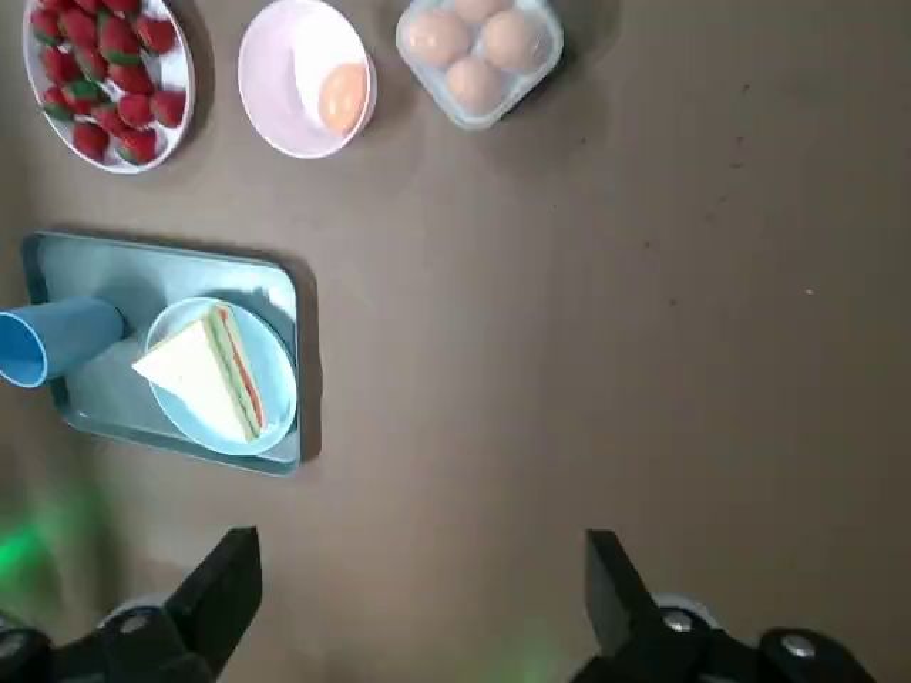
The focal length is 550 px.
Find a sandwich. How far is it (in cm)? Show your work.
Position in the image: (201, 363)
Edges: (178, 333), (250, 440)
Size in the image = sqrt((250 - 178)^2 + (440 - 333)^2) = 129 px
Physical size: about 13.0 cm
Distance = focal length * physical size / size in the image = 550 * 13.0 / 129 = 55.4 cm
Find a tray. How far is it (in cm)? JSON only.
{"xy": [103, 399], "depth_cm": 67.2}
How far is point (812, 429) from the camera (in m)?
0.480
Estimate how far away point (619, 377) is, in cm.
50.7
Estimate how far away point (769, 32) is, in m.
0.394
